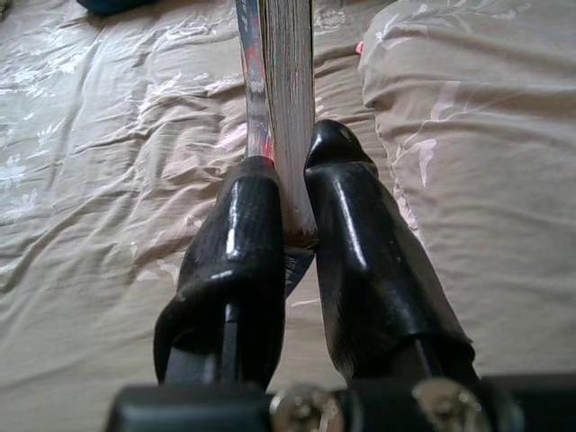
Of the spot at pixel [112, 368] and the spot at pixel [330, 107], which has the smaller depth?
the spot at pixel [112, 368]

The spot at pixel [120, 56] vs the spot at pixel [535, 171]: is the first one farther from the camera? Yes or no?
yes

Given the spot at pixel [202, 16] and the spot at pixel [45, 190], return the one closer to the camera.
the spot at pixel [45, 190]

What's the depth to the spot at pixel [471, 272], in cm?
approx. 30.5 cm

